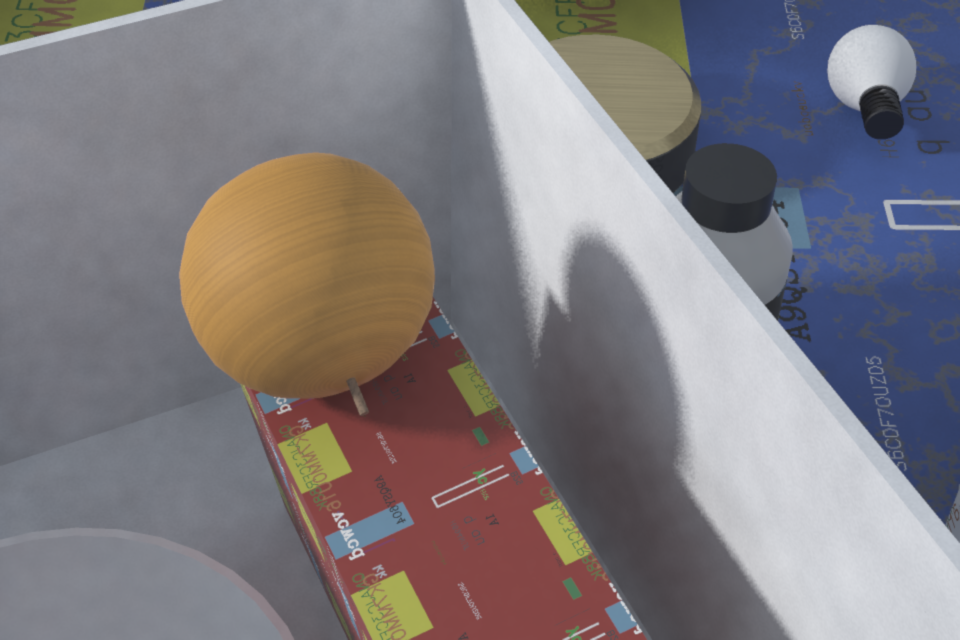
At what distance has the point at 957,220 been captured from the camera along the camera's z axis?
0.65 metres

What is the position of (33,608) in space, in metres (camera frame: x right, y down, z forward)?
(-0.139, 0.090, 0.489)

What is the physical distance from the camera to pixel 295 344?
397mm

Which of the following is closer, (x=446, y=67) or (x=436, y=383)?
(x=436, y=383)

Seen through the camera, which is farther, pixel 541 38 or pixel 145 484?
pixel 145 484

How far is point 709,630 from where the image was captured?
45.9 centimetres

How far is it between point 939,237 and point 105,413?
1.112 ft

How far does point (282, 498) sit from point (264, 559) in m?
0.02

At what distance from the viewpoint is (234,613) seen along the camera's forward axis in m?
0.48

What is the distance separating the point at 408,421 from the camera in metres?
0.43

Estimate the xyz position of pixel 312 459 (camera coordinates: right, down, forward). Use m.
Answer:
(-0.046, 0.038, 0.428)

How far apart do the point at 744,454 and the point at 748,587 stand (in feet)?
0.15

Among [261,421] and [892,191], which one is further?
[892,191]

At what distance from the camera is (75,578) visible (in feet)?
1.61

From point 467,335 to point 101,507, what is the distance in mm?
147

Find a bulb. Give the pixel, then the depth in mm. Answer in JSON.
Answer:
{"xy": [873, 76], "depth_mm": 670}

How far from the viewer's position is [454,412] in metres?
0.43

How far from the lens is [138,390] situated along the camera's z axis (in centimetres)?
55.5
